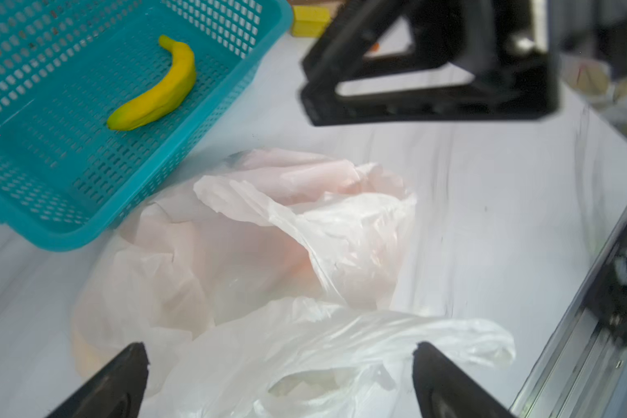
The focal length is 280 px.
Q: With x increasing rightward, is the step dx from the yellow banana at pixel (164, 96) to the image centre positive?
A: yes
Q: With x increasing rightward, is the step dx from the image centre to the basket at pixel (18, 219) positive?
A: no
